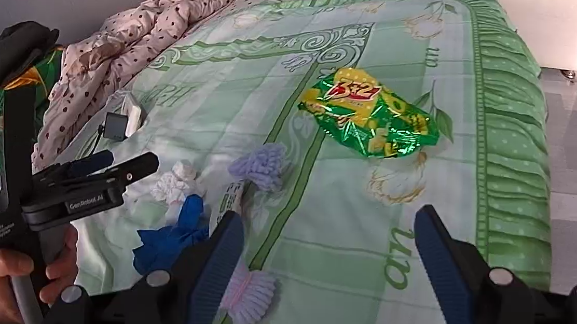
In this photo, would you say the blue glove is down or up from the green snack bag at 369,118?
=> down
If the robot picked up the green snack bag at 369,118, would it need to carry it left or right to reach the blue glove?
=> left
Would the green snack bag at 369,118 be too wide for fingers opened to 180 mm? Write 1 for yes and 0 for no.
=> 0
